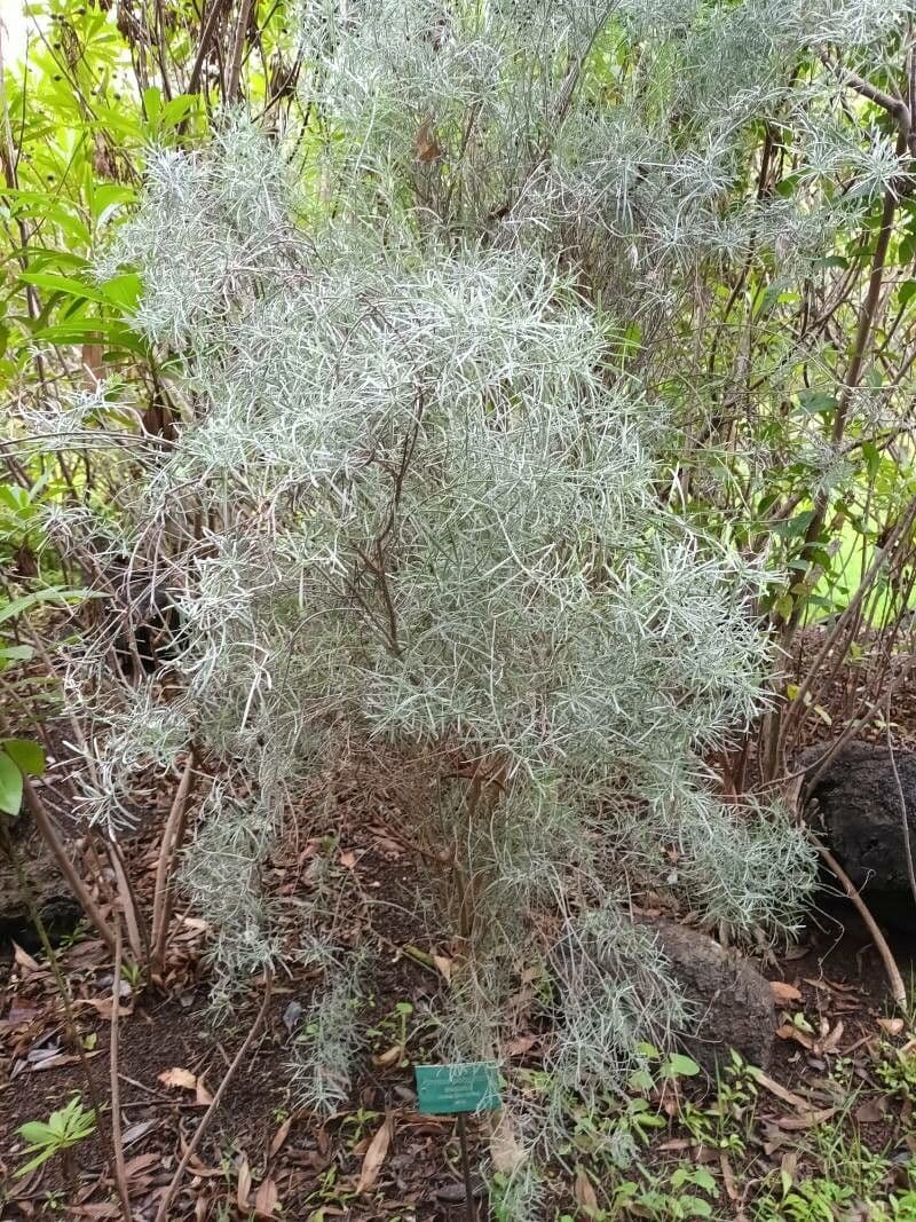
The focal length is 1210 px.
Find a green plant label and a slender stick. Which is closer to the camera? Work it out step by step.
Green plant label: at (458, 1088), depth ~ 148.3 cm
Slender stick: at (167, 865), depth ~ 195.3 cm
Compare the depths: 148.3 < 195.3
Closer to the camera: green plant label
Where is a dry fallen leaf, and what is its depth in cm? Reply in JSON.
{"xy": [376, 1155], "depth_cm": 176.5}
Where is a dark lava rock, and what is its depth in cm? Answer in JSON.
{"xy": [707, 994], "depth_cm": 196.1}
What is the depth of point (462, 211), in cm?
157.3
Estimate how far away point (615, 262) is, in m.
1.58
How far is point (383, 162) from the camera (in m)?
1.51
